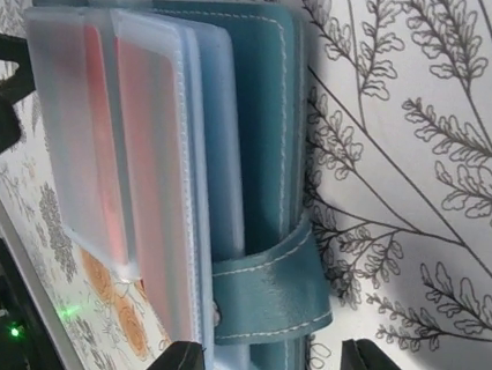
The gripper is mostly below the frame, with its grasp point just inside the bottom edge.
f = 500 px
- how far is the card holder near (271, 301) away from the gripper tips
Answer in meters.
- 0.015 meters
